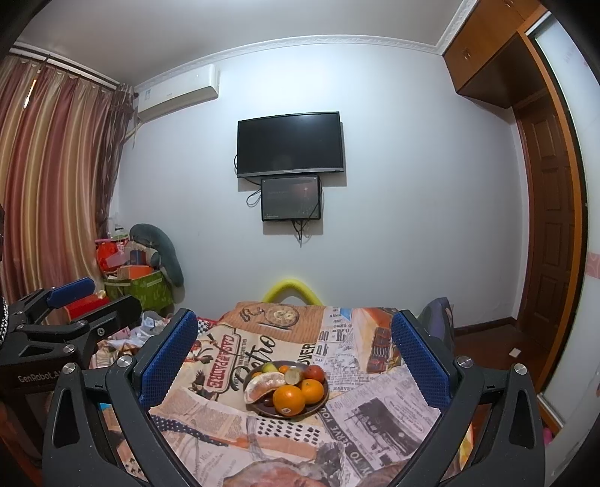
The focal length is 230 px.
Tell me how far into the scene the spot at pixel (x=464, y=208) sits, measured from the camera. 137 cm.
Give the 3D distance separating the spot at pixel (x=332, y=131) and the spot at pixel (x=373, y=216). 63 cm.
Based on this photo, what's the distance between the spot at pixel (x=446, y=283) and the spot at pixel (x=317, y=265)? 100 cm.
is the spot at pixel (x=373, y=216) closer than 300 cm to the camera Yep.
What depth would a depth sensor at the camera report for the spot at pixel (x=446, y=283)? 146 cm.
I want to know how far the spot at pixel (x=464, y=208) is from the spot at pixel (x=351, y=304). 112 cm.
